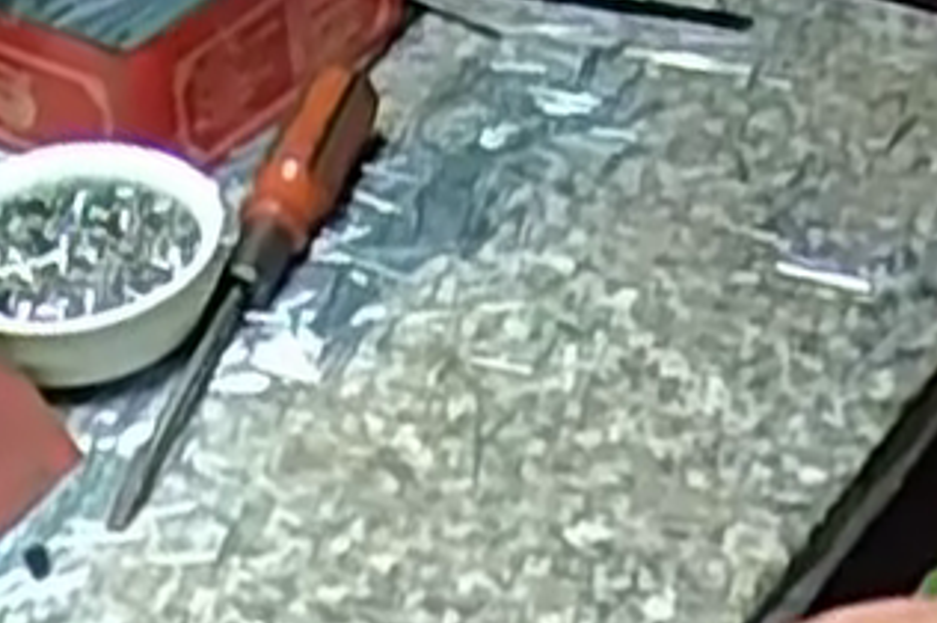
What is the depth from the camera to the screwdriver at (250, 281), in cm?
50.2
